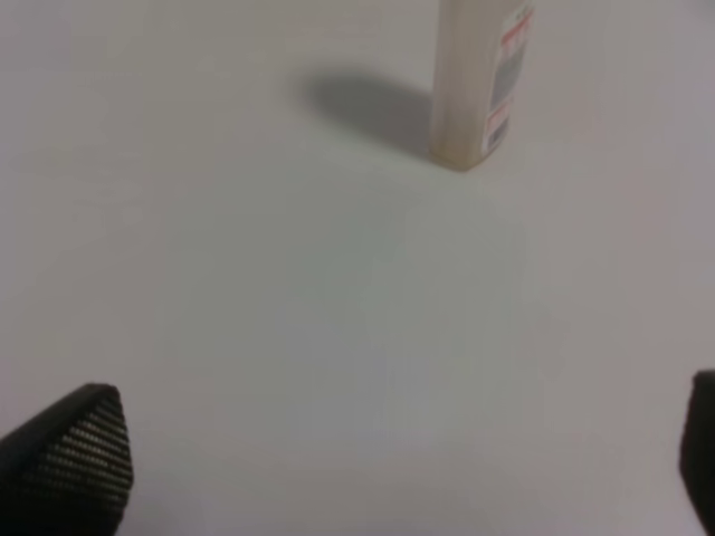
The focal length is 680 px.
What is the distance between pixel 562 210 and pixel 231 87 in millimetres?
254

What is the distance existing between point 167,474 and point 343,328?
0.374ft

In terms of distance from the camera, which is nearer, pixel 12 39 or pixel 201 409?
pixel 201 409

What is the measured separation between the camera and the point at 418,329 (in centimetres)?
36.8

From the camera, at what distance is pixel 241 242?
0.405 m

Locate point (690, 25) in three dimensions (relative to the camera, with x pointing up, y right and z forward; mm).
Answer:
(207, 274, 571)

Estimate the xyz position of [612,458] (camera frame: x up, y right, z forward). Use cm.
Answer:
(-8.8, 11.8, 32.4)

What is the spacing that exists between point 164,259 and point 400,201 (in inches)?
5.85

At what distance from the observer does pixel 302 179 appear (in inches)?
17.39

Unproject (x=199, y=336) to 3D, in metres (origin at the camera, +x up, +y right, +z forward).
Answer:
(-0.034, -0.088, 0.362)

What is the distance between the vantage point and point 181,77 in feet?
1.668

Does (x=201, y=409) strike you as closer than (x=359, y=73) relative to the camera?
Yes

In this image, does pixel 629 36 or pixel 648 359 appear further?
pixel 629 36

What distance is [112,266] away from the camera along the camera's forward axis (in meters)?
0.391

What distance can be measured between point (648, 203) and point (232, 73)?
12.19 inches

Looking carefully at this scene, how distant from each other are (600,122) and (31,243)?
38.3cm

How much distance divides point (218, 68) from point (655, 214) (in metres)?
0.328

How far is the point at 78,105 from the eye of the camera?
484 mm

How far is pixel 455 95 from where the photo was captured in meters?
0.408

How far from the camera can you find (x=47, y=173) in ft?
1.441

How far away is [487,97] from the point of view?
39.9cm
